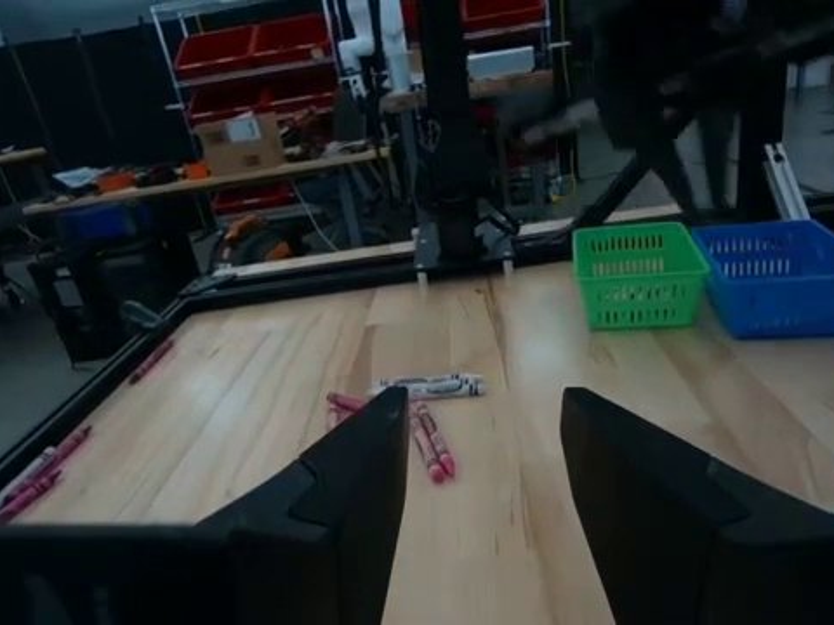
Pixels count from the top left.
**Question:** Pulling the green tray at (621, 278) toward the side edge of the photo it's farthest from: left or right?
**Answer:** Left.

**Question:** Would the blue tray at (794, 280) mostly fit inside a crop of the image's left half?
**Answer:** No.

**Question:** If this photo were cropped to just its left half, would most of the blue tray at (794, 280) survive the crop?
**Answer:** No.

